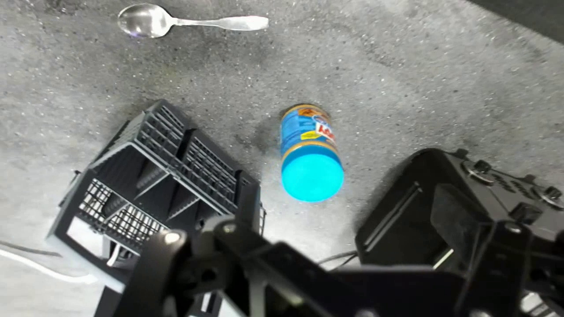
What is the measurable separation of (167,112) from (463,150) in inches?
17.63

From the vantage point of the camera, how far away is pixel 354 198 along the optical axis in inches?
22.11

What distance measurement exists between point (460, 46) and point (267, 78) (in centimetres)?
25.0

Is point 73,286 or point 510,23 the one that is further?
point 73,286

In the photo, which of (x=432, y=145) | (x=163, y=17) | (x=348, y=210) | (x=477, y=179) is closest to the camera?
(x=163, y=17)

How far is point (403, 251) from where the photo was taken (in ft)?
1.589

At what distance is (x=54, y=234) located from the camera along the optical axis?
290 mm

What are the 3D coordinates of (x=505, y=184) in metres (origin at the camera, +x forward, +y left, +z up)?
(0.487, -0.333, -0.038)

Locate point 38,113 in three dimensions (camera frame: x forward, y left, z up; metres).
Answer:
(0.449, 0.342, 0.064)

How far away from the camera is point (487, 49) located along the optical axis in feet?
1.368

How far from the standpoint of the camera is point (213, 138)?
1.580 ft

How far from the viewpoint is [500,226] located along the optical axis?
0.385 feet

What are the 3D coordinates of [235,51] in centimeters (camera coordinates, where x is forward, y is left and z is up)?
(40.9, 6.1, 13.6)

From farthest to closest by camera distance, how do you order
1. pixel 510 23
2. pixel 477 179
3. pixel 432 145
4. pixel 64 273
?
1. pixel 64 273
2. pixel 432 145
3. pixel 477 179
4. pixel 510 23

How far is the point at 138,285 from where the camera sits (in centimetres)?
8.7

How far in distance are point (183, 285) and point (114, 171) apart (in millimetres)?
334

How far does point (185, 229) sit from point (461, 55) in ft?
1.424

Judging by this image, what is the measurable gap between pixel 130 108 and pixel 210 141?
117mm

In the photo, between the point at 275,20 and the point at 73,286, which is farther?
the point at 73,286

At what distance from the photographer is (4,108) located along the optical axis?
44.3 cm

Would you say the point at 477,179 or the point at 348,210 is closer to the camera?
the point at 477,179

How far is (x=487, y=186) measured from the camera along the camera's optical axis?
45.3 centimetres

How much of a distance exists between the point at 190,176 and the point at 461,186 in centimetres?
34.8
